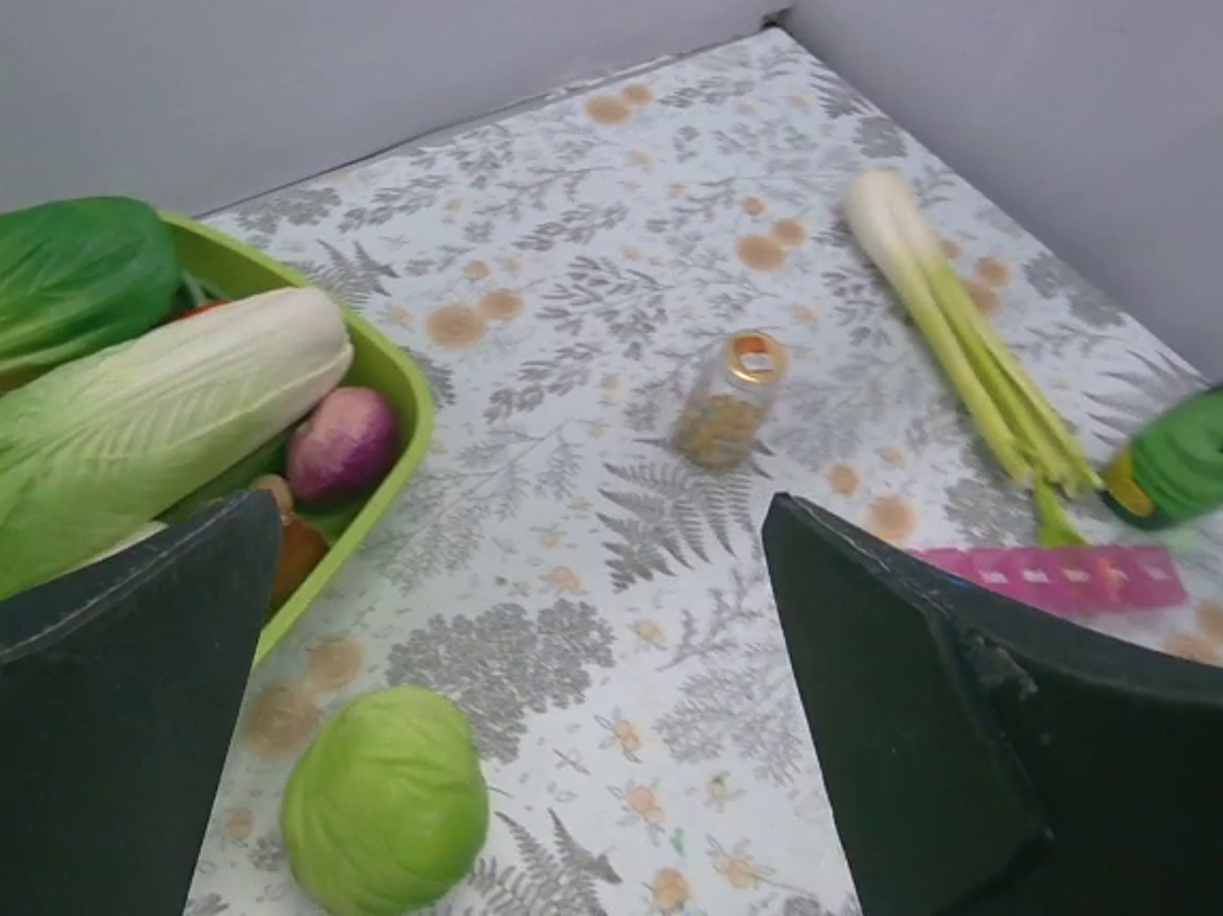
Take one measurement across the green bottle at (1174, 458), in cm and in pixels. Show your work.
Actual span ≈ 6.7 cm
Endpoints: (1155, 419), (1203, 514)
Span in the image = sqrt((1203 - 1155)^2 + (514 - 419)^2) = 106 px
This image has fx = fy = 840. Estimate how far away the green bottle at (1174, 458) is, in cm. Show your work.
Depth = focal length * actual span / span in the image = 840 * 6.7 / 106 = 53.1 cm
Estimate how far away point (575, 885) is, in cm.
41.9
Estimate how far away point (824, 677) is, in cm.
12.1
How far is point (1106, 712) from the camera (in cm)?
6.2
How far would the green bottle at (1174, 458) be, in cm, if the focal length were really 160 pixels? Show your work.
Depth = focal length * actual span / span in the image = 160 * 6.7 / 106 = 10.1 cm
